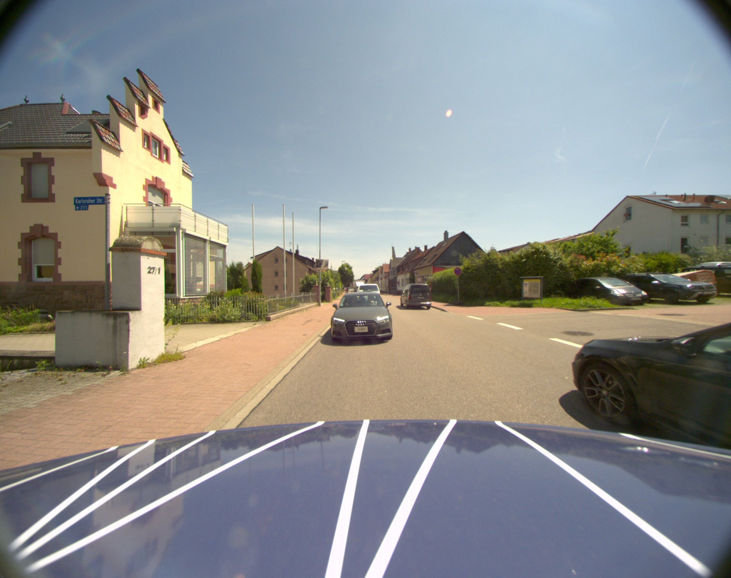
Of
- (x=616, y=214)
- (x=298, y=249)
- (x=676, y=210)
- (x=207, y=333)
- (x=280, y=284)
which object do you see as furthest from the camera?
(x=298, y=249)

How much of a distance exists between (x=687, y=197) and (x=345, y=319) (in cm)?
5624

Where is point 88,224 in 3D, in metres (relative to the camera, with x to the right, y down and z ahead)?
(-12.69, -3.06, 11.71)

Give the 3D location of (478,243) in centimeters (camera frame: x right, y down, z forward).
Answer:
(1626, -703, 3748)

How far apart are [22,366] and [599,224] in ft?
192

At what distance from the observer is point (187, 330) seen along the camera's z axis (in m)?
10.3

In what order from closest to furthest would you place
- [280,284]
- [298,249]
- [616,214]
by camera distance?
1. [616,214]
2. [280,284]
3. [298,249]

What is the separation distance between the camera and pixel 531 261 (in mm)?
17160

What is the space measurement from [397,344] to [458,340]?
1.94 metres

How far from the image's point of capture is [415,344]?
292 inches

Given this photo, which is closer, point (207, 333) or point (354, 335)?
point (354, 335)

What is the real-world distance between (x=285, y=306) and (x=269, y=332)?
22.2 feet

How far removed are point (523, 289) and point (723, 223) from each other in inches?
1517

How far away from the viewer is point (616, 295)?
1397 centimetres

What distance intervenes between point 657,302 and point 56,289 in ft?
103

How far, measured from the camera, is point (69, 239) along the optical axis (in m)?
11.7

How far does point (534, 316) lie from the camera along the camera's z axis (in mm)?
12752

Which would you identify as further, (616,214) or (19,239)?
(616,214)

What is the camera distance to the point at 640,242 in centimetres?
3522

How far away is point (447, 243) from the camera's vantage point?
40844 mm

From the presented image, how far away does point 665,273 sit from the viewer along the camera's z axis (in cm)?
1803

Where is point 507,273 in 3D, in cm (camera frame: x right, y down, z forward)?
(988, -128, 1805)

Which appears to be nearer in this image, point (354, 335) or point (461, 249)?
point (354, 335)
